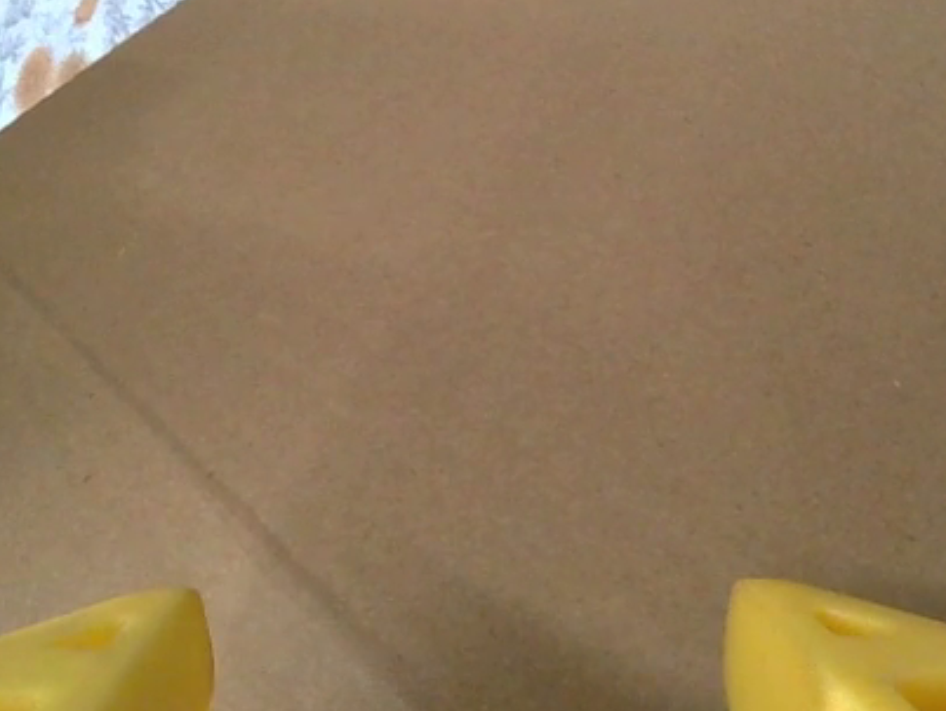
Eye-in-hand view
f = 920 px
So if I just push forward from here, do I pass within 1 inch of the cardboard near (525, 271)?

yes

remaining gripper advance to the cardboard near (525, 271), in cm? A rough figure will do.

7 centimeters

